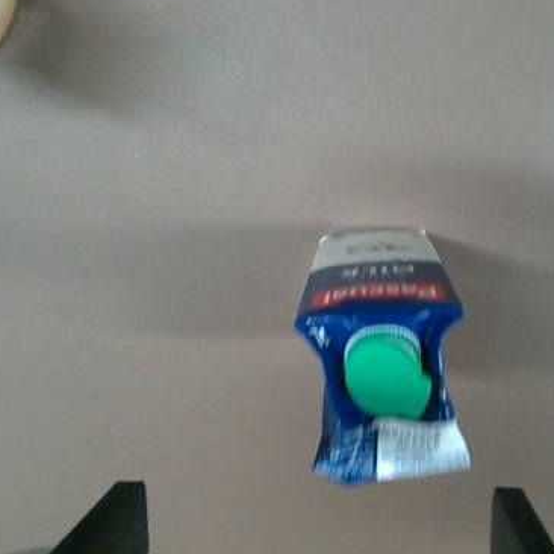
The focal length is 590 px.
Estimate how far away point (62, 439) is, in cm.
46.1
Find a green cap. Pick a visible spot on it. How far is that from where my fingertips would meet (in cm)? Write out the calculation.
Where the fingertips would meet: at (320, 518), depth ≈ 16.4 cm
Green cap: at (388, 385), depth ≈ 22.3 cm
Forward = object depth - fingertip depth = 22.3 - 16.4 = 5.9 cm
Right of the fingertips ≈ 2.2 cm
Down from the fingertips ≈ -2.9 cm
Distance = sqrt(forward^2 + right^2 + down^2) = sqrt(5.9^2 + 2.2^2 + (-2.9)^2) = 6.9 cm
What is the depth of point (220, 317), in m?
0.433
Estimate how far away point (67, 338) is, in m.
0.438
